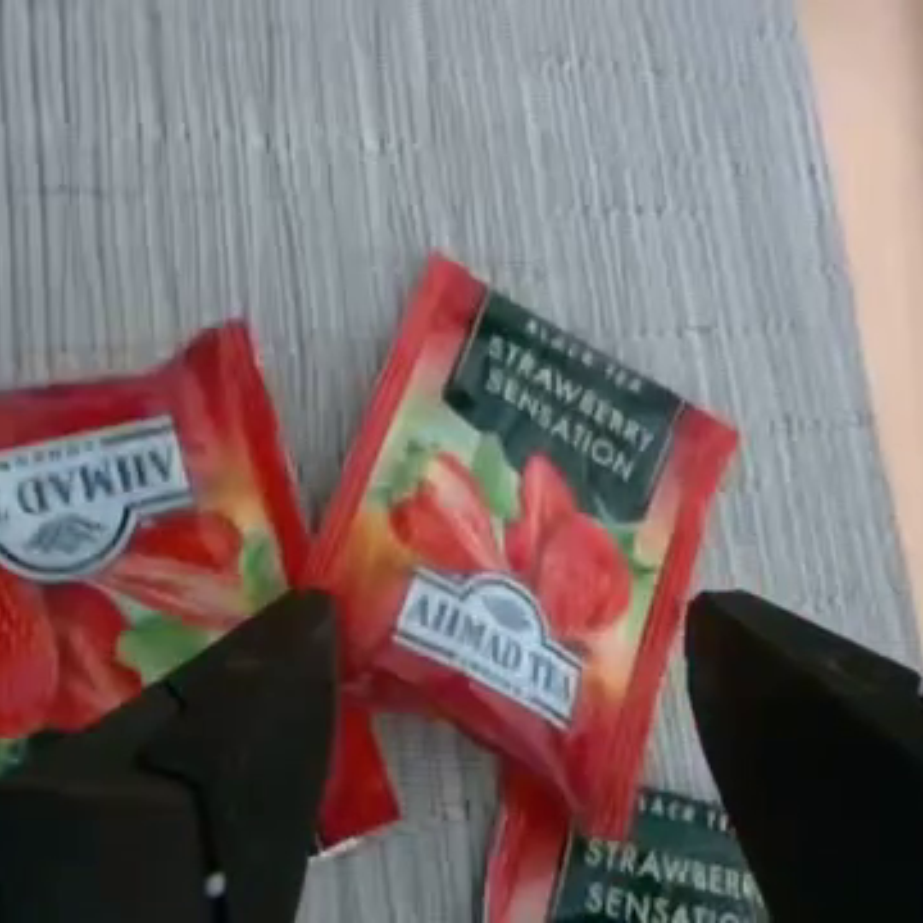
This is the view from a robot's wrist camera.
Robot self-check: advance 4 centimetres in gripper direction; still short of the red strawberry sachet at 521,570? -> no
